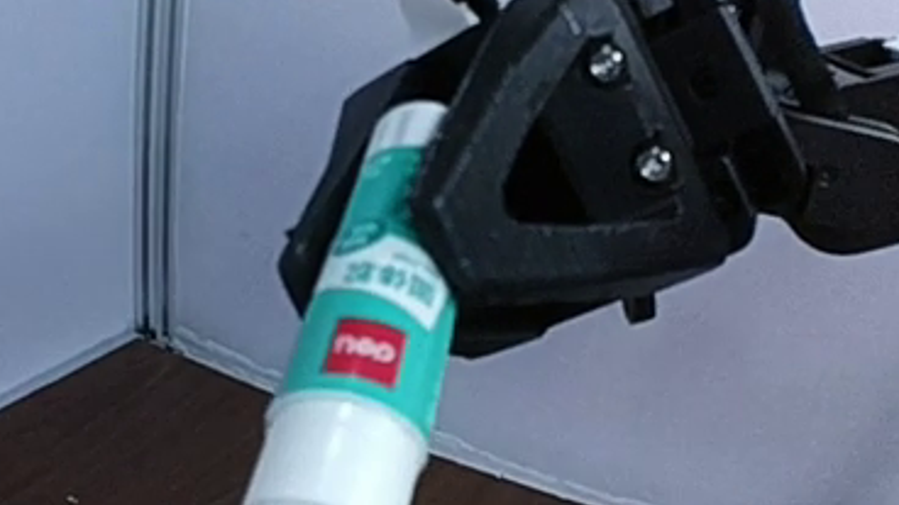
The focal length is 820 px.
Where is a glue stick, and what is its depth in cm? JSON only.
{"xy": [348, 420], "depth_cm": 8.6}
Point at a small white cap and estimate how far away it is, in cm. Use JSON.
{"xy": [338, 469], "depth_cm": 8.1}
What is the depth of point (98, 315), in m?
0.769
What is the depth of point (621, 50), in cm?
14.8
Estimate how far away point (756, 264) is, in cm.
55.5
